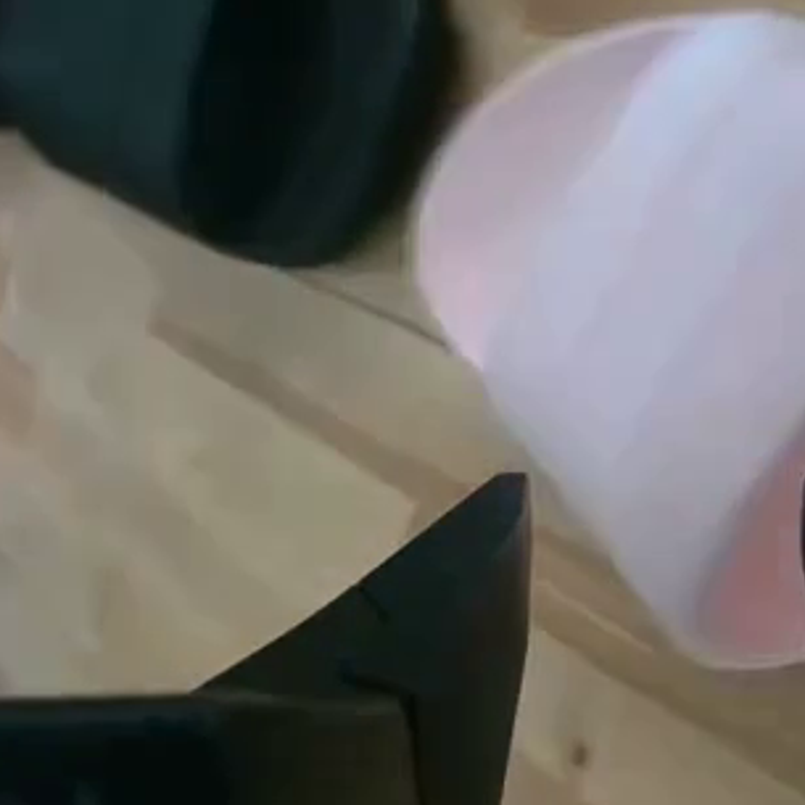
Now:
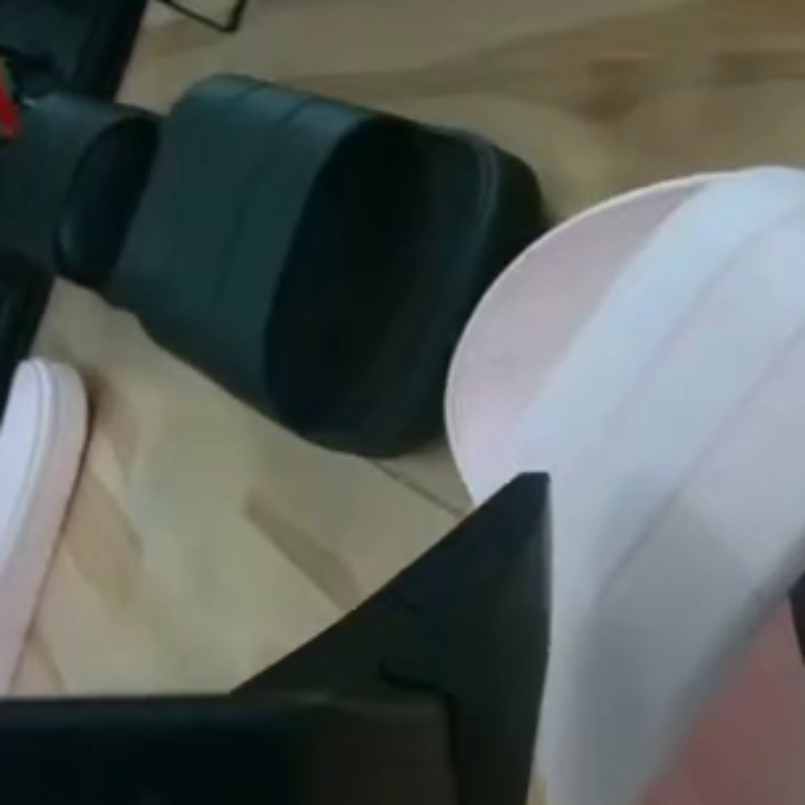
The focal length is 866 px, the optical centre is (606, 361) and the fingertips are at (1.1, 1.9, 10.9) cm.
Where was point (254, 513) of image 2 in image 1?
[162, 330]
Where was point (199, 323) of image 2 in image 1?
[97, 138]
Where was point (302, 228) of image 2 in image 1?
[205, 37]
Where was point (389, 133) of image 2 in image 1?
out of view
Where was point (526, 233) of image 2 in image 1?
[442, 46]
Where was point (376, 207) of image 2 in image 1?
[279, 16]
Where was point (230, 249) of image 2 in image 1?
[124, 59]
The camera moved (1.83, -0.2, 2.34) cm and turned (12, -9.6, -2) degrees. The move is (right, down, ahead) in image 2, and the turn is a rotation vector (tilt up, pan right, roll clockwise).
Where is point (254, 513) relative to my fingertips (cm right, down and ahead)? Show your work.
Same point in image 1: (162, 330)
Lens distortion: small
Corrected for the turn = (162, 330) rotated by (-12, 9.6, 2) degrees = (327, 497)
Parallax in x = 327 - 254 = 73 px
Pixels from centre = 327 - 606 = -279 px
Depth = (focal length * move right - pixels from centre * move ahead) / parallax = (866 * 1.83 - (-279) * 2.34) / 73 = (1584.78 - (-652.86)) / 73 = 2237.64 / 73 = 30.7 cm
Right of the camera = (x - centre x) * depth / focal length = (254 - 606) * 30.7 / 866 = -12.5 cm
Down from the camera = (y - centre y) * depth / focal length = (513 - 361) * 30.7 / 866 = 5.4 cm
Offset = (right, down, depth) - fingertips = (-12.5, 5.4, 30.7) - (1.1, 1.9, 10.9) = (-13.6, 3.5, 19.8) cm
If I closed now, would that point be between the fingertips? no
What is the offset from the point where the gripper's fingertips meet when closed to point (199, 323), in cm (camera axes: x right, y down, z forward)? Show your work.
Same point in image 1: (97, 138)
Lens distortion: small
Corrected for the turn = (97, 138) rotated by (-12, 9.6, 2) degrees = (293, 321)
Parallax in x = 293 - 199 = 94 px
Pixels from centre = 293 - 606 = -313 px
Depth = (focal length * move right - pixels from centre * move ahead) / parallax = (866 * 1.83 - (-313) * 2.34) / 94 = (1584.78 - (-732.42)) / 94 = 2317.2 / 94 = 24.7 cm
Right of the camera = (x - centre x) * depth / focal length = (199 - 606) * 24.7 / 866 = -11.6 cm
Down from the camera = (y - centre y) * depth / focal length = (323 - 361) * 24.7 / 866 = -1.1 cm
Offset = (right, down, depth) - fingertips = (-11.6, -1.1, 24.7) - (1.1, 1.9, 10.9) = (-12.7, -3.0, 13.8) cm
If I closed now, would that point be between the fingertips? no
